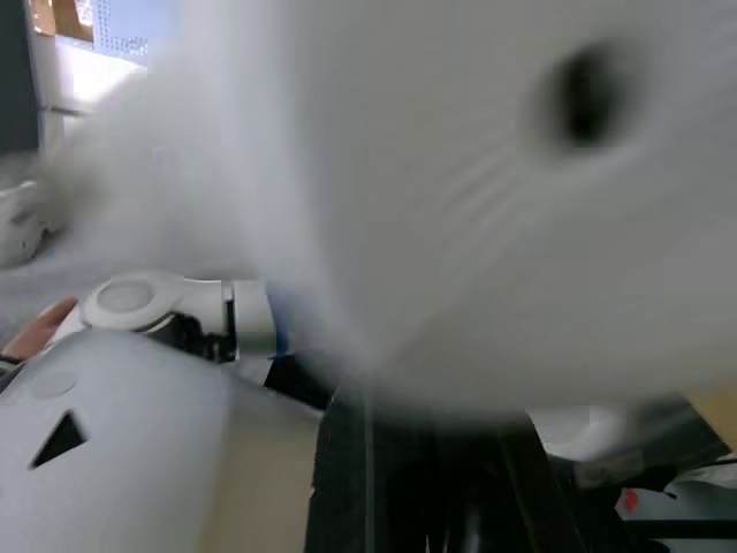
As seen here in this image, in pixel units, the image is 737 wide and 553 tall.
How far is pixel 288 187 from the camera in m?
0.060

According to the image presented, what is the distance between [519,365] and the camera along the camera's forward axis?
0.062m

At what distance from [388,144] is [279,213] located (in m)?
0.017

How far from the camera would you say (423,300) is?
0.199 feet

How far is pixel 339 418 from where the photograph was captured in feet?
0.210

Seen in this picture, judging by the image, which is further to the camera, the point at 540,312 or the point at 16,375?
the point at 16,375

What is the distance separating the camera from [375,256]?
6.0 cm

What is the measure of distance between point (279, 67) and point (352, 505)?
0.055 meters

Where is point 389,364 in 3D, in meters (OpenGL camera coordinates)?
(0.003, -0.012, -0.065)

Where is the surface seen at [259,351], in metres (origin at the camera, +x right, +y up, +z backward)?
(-0.090, -0.060, -0.365)

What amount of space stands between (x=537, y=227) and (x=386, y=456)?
3.5 cm

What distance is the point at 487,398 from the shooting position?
65mm

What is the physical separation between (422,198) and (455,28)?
22mm

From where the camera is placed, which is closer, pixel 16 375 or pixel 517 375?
pixel 517 375

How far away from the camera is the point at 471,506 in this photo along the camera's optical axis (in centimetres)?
5.8

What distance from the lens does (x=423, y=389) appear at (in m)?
0.066

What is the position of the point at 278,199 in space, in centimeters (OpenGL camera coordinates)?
(-1.2, 1.1, -6.1)

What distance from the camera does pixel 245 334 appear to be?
14.03 inches

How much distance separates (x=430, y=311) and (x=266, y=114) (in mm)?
34
